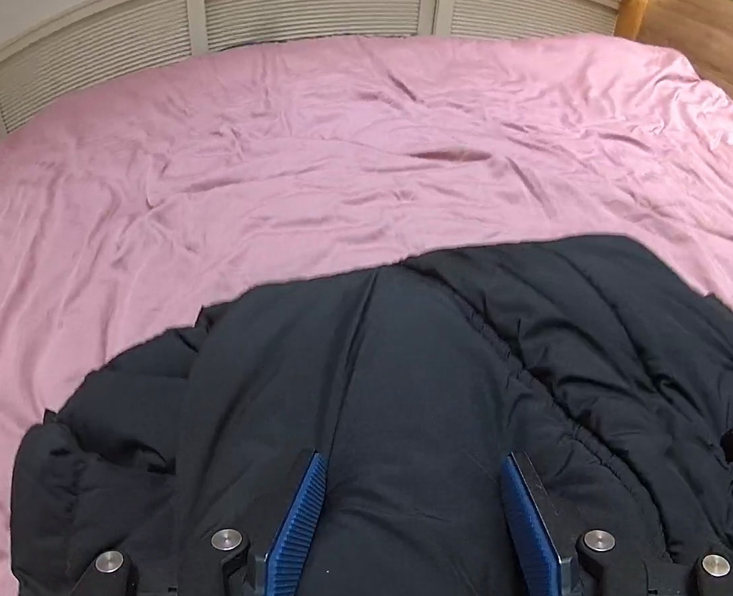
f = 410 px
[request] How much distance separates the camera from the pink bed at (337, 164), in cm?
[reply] 44.8
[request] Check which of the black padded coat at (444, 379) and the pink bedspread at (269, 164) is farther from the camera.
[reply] pink bedspread
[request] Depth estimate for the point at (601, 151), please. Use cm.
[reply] 52.9
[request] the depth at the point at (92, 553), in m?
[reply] 0.101
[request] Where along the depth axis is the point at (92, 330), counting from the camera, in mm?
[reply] 276
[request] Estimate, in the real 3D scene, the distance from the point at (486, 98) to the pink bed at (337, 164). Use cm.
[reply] 35.3
